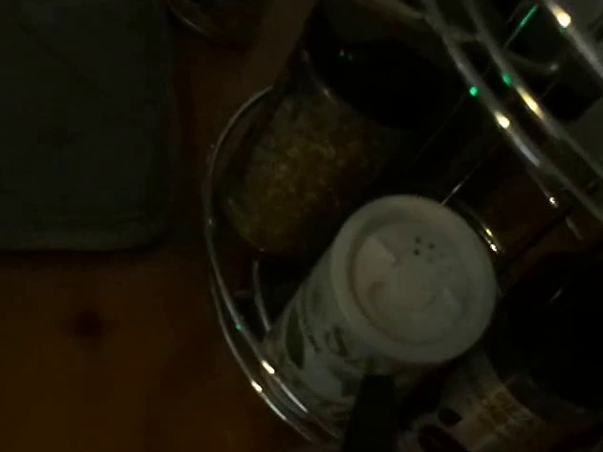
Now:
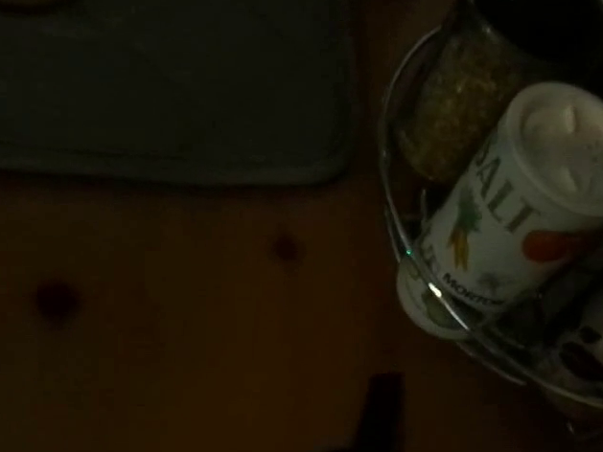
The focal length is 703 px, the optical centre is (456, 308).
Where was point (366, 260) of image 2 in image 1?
[190, 339]
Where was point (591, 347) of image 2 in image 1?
[451, 429]
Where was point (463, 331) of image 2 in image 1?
[302, 414]
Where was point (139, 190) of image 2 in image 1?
out of view
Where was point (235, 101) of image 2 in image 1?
[26, 157]
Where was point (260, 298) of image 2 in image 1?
[54, 389]
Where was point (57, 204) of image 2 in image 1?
out of view
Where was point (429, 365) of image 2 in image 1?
out of view
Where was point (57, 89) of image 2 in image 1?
out of view
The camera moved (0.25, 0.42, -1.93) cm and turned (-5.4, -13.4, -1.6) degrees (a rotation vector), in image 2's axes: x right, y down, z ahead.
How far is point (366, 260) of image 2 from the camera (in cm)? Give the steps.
In image 1: (190, 339)
Lens distortion: small
With the camera's turn undone = (190, 339) rotated by (5.4, 13.4, 1.6) degrees = (366, 268)
Shift in y = 268 - 260 = 8 px, too small to triangulate
Estimated depth ≈ 27.0 cm
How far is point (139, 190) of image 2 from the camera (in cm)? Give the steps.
In image 1: out of view, so can't triangulate
Estimated depth ≈ 24.6 cm
